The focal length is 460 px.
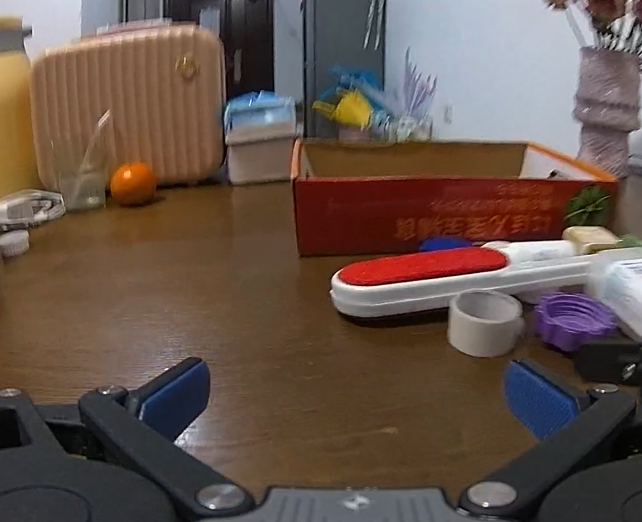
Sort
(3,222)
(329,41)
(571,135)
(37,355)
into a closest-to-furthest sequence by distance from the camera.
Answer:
(37,355)
(3,222)
(571,135)
(329,41)

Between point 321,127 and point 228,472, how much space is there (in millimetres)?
3216

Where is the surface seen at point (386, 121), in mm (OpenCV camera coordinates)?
(345, -752, 2398)

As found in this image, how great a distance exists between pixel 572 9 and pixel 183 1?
4346mm

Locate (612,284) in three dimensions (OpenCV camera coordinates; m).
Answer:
(0.198, 0.018, 0.272)

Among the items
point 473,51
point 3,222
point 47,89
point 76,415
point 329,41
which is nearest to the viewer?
point 76,415

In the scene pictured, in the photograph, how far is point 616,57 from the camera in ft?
2.056

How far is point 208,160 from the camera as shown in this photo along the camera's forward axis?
2.131ft

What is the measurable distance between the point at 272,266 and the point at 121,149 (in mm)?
373

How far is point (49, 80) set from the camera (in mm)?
556

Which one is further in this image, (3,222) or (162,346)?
(3,222)

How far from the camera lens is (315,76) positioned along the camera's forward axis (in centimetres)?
303.5

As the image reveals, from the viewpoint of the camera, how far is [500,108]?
1.552 m

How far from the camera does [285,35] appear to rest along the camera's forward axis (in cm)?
446.9

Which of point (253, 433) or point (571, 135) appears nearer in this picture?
point (253, 433)

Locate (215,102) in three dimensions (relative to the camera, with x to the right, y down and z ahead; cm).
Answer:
(-15.4, -22.4, 62.3)

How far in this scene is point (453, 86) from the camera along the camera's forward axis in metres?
1.933

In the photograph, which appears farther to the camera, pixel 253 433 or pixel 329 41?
pixel 329 41

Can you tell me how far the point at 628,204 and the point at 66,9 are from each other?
297.2 centimetres

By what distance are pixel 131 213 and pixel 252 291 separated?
0.946ft

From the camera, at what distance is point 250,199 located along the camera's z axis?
0.593 metres

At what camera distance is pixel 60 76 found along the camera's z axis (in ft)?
1.832

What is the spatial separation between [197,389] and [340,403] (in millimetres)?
117
